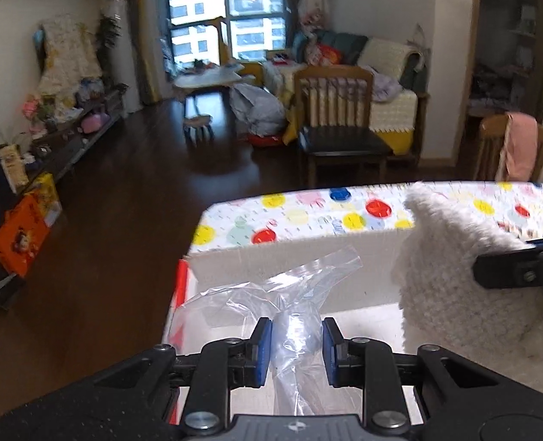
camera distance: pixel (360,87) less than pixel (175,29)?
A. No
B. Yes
B
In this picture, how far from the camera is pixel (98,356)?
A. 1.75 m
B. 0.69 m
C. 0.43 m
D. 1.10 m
D
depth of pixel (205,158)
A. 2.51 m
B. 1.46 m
A
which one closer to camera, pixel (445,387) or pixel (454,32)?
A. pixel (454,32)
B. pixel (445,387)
B
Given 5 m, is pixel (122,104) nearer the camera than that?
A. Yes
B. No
A
